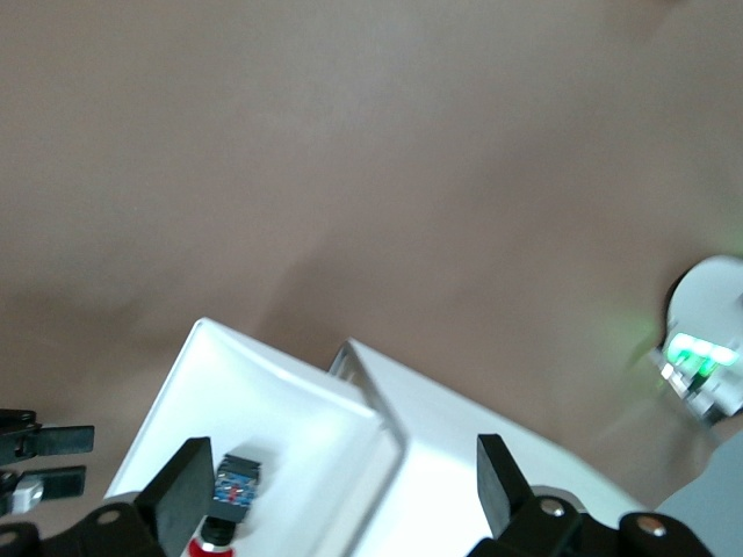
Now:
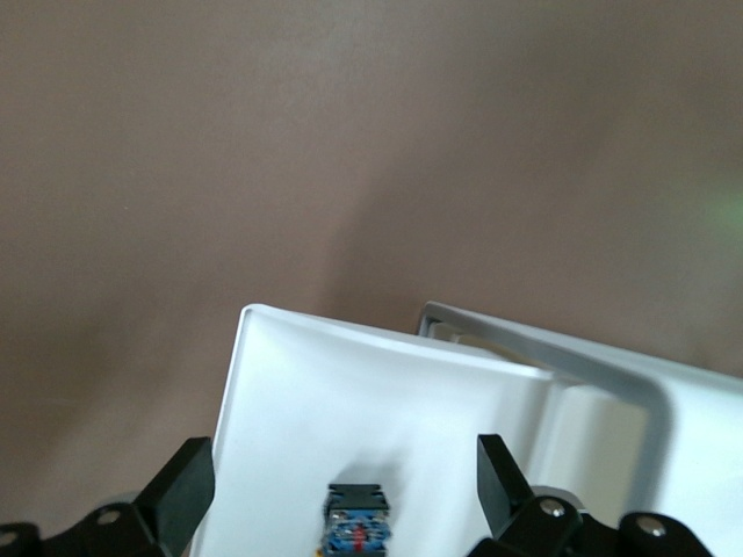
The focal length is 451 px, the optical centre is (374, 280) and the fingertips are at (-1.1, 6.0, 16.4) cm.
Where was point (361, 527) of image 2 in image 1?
[237, 486]
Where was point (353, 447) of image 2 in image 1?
[248, 433]
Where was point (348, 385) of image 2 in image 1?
[256, 391]
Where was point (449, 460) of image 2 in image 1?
[314, 458]
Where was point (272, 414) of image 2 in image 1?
[198, 397]
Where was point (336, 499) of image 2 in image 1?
[225, 464]
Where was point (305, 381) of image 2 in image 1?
[227, 381]
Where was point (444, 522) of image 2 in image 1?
[300, 499]
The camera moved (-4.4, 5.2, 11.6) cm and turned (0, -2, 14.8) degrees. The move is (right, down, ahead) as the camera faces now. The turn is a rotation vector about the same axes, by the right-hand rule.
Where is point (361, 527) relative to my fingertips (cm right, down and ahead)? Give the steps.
Match in image 1: (237, 486)
Lens distortion: small
With the camera's turn undone = (237, 486) rotated by (0, 2, -14.8) degrees = (310, 510)
Parallax in x = 310 - 361 = -51 px
Pixels from centre = 310 - 374 = -64 px
Depth = (focal length · move right - pixels from centre · move ahead) / parallax = (451 · (-4.4) - (-64) · 11.6) / (-51) = (-1984.4 - (-742.4)) / (-51) = -1242 / (-51) = 24.4 cm
Right of the camera ≈ -0.7 cm
Down from the camera ≈ 13.6 cm
From the fingertips = (right, down, depth) - fingertips = (-0.7, 13.6, 24.4) - (-1.1, 6.0, 16.4) = (0.4, 7.6, 8.0) cm
Between the fingers? no
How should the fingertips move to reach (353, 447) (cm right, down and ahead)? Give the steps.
Match in image 1: (248, 433)
Lens distortion: small
With the camera's turn undone = (248, 433) rotated by (0, 2, -14.8) degrees = (307, 457)
Parallax in x = 307 - 353 = -46 px
Pixels from centre = 307 - 374 = -67 px
Depth = (focal length · move right - pixels from centre · move ahead) / parallax = (451 · (-4.4) - (-67) · 11.6) / (-46) = (-1984.4 - (-777.2)) / (-46) = -1207.2 / (-46) = 26.2 cm
Right of the camera = (x - centre x) · depth / focal length = (353 - 374) · 26.2 / 451 = -1.2 cm
Down from the camera = (y - centre y) · depth / focal length = (447 - 280) · 26.2 / 451 = 9.7 cm
From the fingertips = (right, down, depth) - fingertips = (-1.2, 9.7, 26.2) - (-1.1, 6.0, 16.4) = (-0.1, 3.7, 9.8) cm
Between the fingers? no
